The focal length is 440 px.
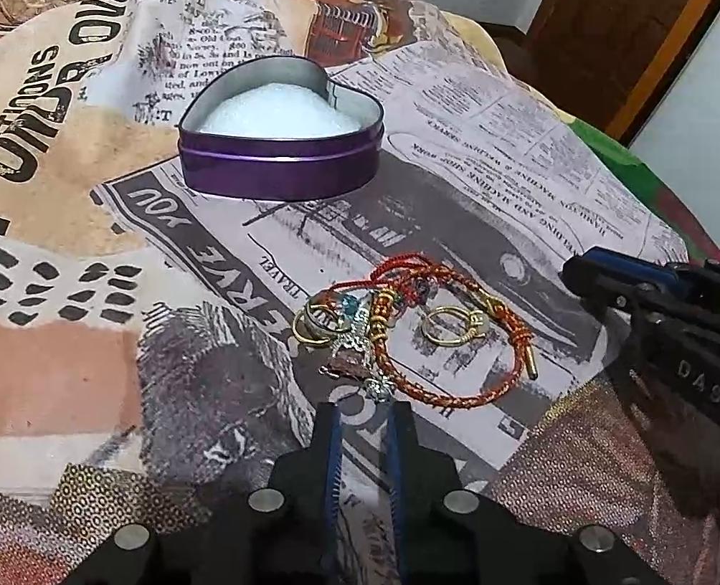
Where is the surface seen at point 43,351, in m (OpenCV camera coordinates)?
(-0.092, 0.016, 0.103)

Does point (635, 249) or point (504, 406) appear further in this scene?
point (635, 249)

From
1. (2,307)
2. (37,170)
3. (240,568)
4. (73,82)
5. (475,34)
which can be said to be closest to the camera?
(240,568)

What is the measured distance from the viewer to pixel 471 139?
0.849 ft

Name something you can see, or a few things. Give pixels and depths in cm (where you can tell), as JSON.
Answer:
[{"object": "red-and-orange braided bracelet", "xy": [460, 396]}, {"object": "purple heart-shaped tin", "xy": [280, 145], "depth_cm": 18.3}, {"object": "printed blanket", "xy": [8, 346], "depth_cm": 10.0}]

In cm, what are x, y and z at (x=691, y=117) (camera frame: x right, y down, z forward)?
(86.4, -46.7, 84.5)

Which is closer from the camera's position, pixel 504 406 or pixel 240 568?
pixel 240 568

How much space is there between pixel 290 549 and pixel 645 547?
4.88 inches

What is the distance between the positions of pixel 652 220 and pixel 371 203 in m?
0.186

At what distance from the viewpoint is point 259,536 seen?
69mm

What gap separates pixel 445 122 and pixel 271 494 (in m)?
0.253

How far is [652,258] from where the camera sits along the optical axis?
0.210m

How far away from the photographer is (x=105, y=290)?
0.132 meters

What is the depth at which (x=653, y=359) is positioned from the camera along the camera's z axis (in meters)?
0.119

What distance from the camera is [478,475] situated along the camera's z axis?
12.6cm

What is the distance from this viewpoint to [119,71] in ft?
0.683

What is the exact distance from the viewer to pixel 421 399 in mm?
145
